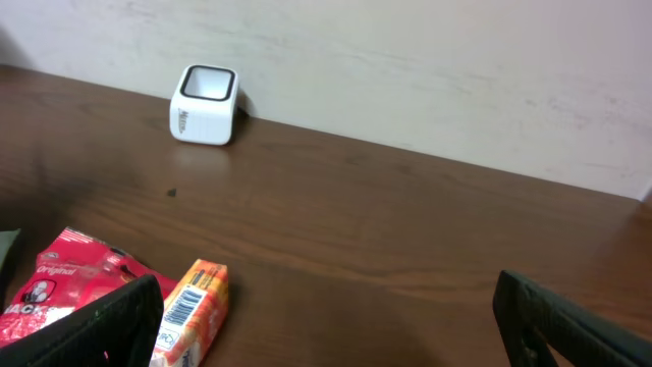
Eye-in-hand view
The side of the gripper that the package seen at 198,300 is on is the left.
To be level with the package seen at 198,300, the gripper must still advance 0.09 m.
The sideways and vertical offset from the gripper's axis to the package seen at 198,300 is 0.08 m left and 0.09 m down.
